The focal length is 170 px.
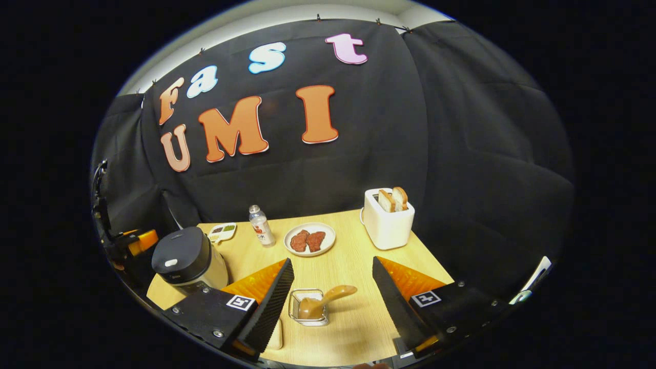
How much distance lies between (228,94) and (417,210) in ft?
4.261

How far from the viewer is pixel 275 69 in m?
0.547

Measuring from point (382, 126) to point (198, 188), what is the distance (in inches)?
43.43

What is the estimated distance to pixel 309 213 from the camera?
873mm

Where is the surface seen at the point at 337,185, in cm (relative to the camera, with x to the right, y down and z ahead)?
(4.9, -2.1, 82.2)

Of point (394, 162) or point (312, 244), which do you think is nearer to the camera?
point (312, 244)

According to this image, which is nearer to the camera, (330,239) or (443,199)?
(330,239)

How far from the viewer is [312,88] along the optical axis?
2.019 feet

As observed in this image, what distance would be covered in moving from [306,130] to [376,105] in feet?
1.181

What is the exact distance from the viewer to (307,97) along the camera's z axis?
2.072ft

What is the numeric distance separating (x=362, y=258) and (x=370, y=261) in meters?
0.033

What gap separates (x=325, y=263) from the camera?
0.493m

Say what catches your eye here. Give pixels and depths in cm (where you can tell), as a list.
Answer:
- wooden table (353, 266): 46.0 cm
- small bottle (260, 226): 57.1 cm
- chopstick holder (295, 315)
- white toaster (388, 219): 45.3 cm
- shallow dish (222, 231): 71.8 cm

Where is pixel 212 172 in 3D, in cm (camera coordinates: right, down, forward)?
(-63.1, -9.9, 73.3)

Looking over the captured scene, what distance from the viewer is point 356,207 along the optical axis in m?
0.883

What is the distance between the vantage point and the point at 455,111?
0.495 m

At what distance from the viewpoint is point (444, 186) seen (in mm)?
682
